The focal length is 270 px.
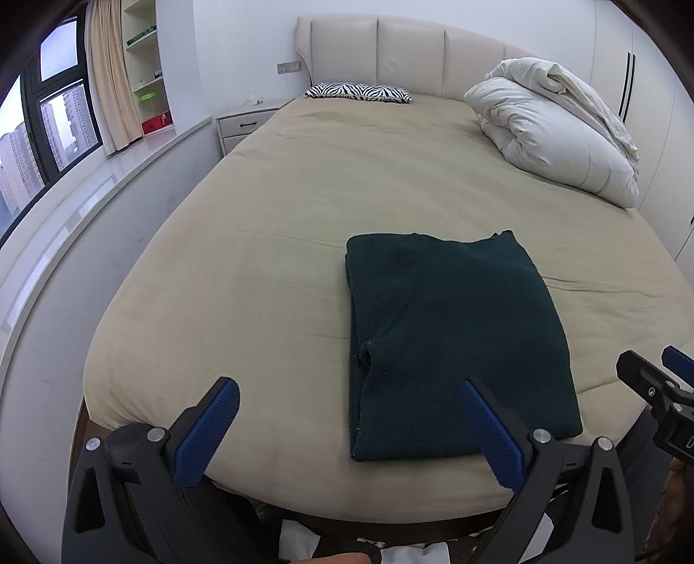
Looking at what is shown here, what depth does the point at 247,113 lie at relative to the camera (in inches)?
54.79

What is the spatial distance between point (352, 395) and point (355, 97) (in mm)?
1542

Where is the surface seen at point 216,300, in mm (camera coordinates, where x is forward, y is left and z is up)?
(289, 154, 0)

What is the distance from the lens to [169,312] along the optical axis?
0.280 m

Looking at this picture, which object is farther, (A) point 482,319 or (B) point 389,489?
(A) point 482,319

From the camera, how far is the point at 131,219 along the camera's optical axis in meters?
0.900

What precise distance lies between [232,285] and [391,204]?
0.937 ft

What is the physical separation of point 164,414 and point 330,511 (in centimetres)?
18.2

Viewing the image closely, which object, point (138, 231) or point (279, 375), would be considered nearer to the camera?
point (279, 375)

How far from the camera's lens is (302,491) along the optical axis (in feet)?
0.571

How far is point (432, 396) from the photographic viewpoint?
0.659ft

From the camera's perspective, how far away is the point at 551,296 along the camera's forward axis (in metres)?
0.307

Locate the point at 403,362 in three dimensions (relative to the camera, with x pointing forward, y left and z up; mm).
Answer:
(222, -48, -53)

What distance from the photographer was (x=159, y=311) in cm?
28.1

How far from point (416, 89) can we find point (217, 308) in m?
1.876

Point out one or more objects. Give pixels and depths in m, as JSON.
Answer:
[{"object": "folded dark green garment", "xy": [451, 347], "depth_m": 0.231}, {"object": "beige bed", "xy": [269, 243], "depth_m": 0.350}]

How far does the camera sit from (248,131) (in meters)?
1.489

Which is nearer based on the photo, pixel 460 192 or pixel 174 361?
pixel 174 361
